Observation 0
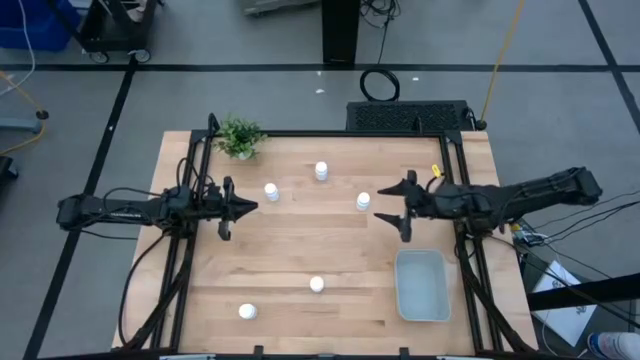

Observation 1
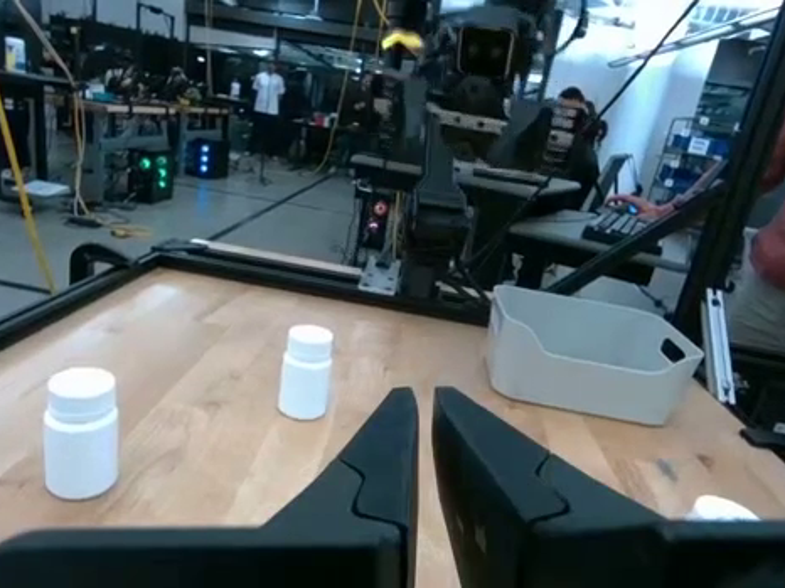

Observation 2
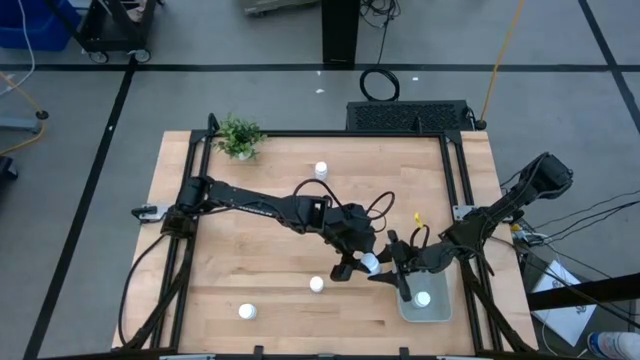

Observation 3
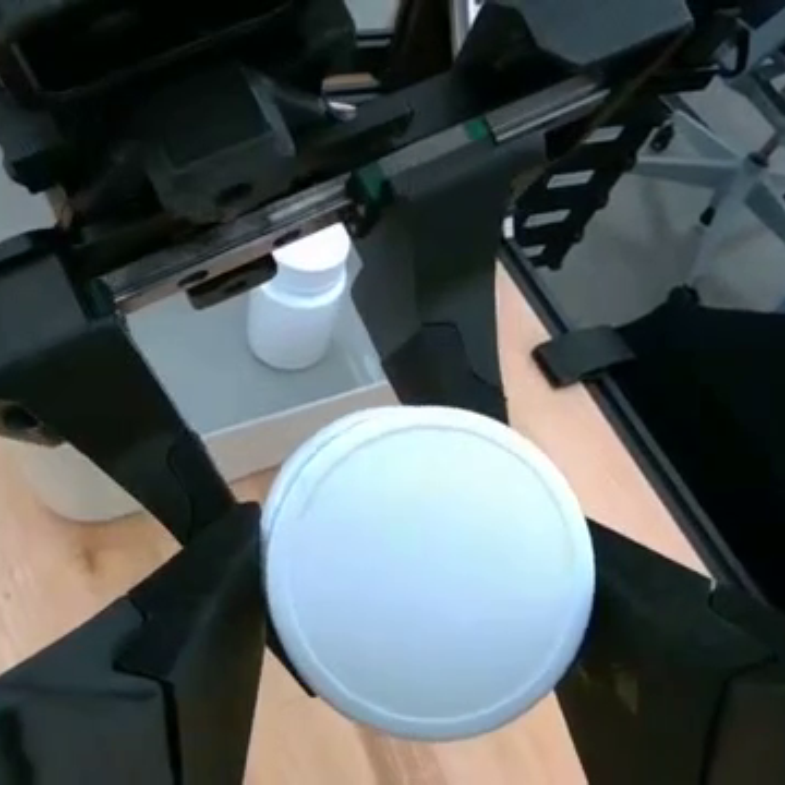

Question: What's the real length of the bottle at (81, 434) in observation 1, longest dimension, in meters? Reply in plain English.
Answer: A ruler laid along the bottle at (81, 434) in observation 1 would read about 0.079 meters.

